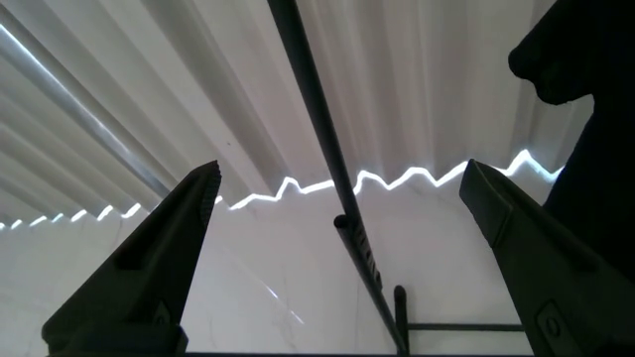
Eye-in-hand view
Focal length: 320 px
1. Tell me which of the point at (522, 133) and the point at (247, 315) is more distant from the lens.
The point at (247, 315)
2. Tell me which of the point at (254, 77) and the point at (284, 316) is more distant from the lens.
The point at (284, 316)
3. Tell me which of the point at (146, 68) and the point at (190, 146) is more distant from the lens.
The point at (190, 146)
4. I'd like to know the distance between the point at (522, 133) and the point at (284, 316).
Around 1.018m
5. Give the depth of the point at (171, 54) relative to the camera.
Around 0.858m
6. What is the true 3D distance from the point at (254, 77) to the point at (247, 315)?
Around 0.846m
